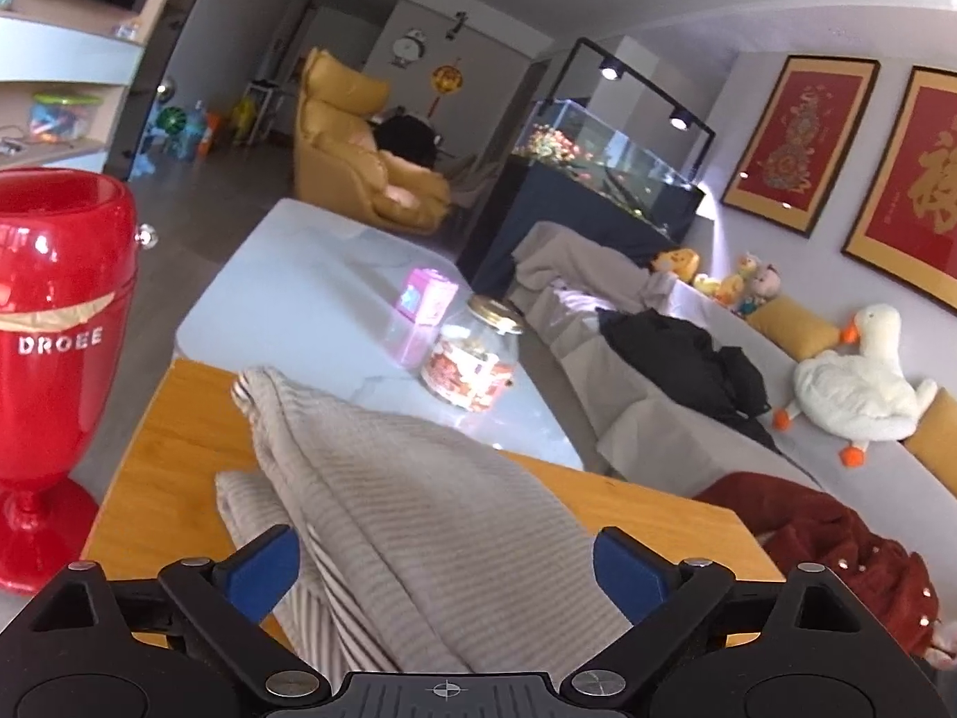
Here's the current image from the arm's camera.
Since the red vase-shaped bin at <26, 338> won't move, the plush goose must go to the left in the image to meet it.
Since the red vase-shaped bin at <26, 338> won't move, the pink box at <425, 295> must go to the left in the image to meet it.
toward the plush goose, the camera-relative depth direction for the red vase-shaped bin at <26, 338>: farther
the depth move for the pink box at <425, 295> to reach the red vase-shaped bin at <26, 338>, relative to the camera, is closer
